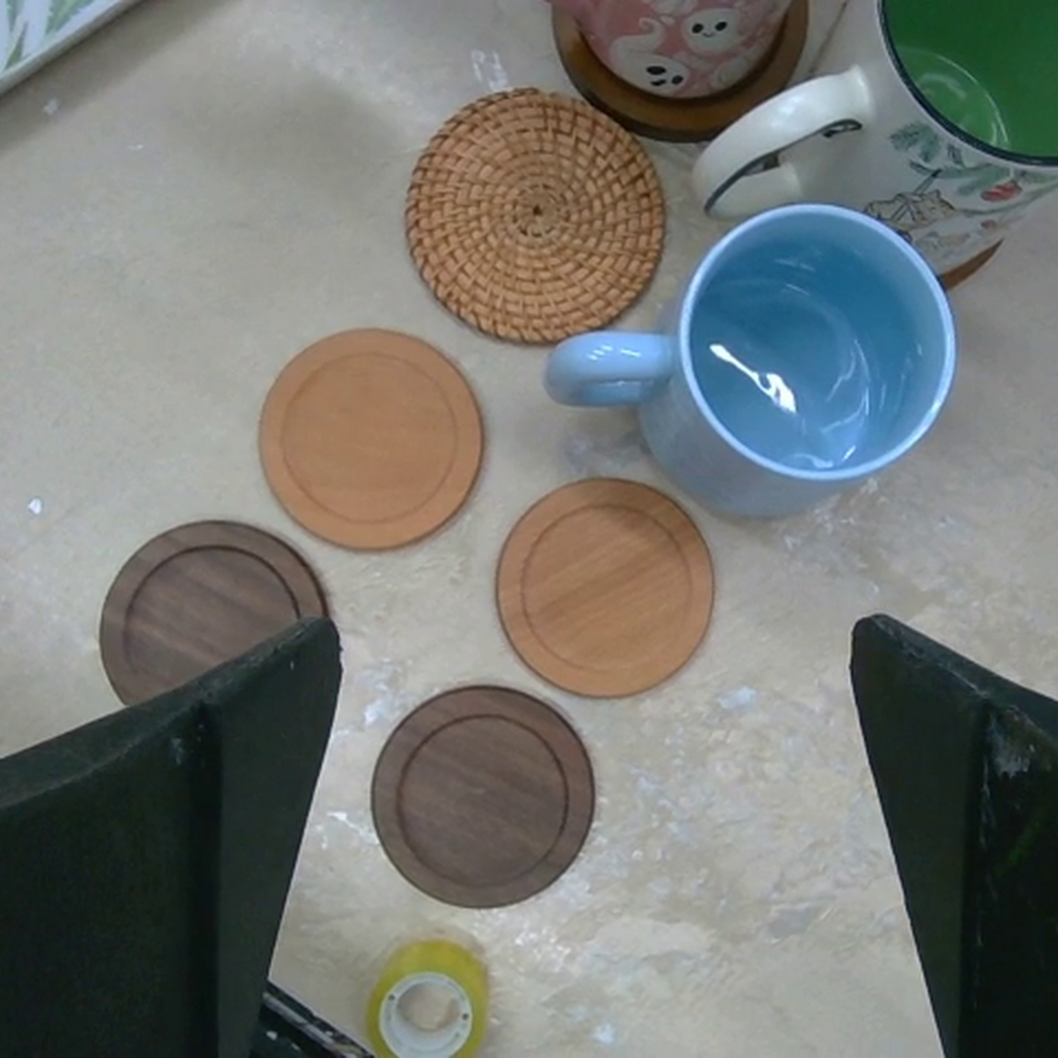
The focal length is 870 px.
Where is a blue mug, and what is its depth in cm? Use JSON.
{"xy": [799, 369], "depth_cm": 36.0}
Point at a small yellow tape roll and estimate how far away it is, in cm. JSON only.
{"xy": [437, 975], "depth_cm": 33.6}
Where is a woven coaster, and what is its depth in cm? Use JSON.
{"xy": [534, 208], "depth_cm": 36.1}
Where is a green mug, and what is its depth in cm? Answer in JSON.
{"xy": [935, 166], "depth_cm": 26.7}
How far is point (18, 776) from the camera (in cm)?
8.1
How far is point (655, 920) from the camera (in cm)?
35.9
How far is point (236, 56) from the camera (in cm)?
35.9
